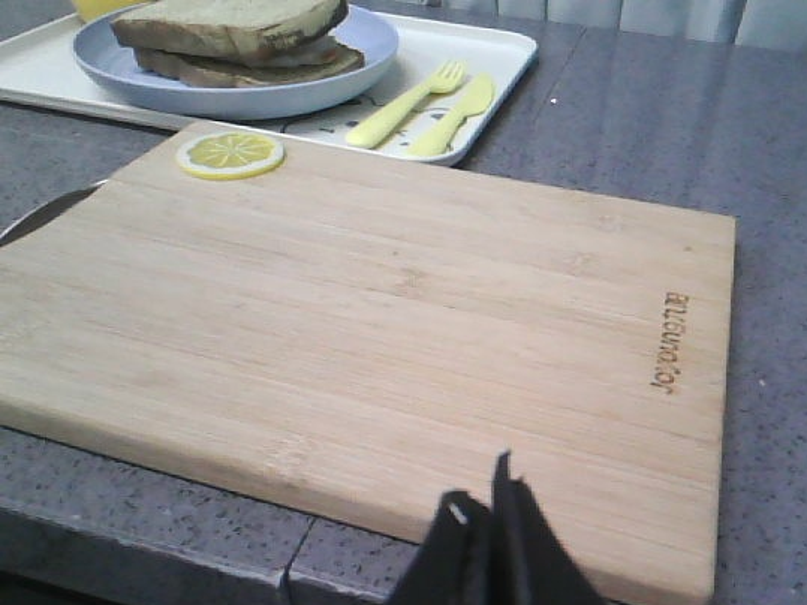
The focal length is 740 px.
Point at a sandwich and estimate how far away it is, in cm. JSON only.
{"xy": [204, 44], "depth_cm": 48.1}
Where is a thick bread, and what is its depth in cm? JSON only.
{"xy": [241, 30], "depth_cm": 46.6}
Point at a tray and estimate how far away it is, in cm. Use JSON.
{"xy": [41, 75], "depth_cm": 54.1}
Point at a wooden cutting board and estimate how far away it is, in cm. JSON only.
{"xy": [324, 336], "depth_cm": 30.7}
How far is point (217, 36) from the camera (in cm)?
47.4
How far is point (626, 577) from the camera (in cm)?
22.6
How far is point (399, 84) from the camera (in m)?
0.563
